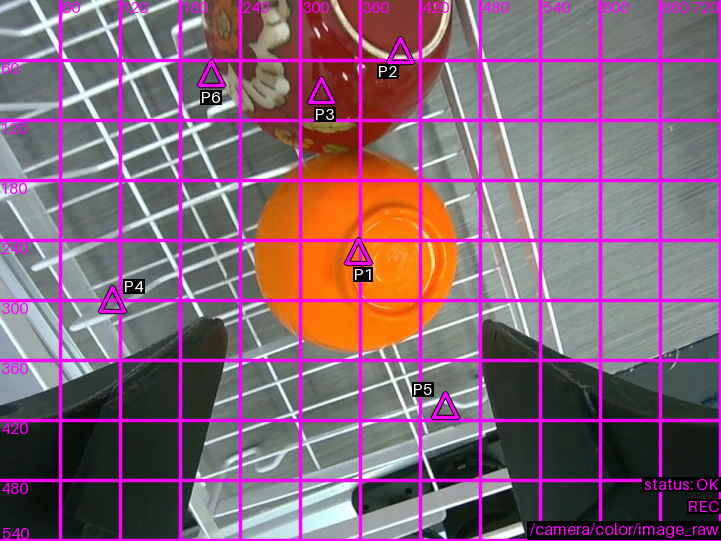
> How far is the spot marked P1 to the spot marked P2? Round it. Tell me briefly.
About 3 inches.
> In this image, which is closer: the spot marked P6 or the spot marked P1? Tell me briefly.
The spot marked P1 is the nearer one.
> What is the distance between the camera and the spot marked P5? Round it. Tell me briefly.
Its depth is about 14 inches.
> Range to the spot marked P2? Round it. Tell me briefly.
It's about 7 inches away.
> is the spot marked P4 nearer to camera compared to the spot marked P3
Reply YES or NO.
NO
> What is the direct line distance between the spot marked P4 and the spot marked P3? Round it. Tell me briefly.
Looks like 9 inches.
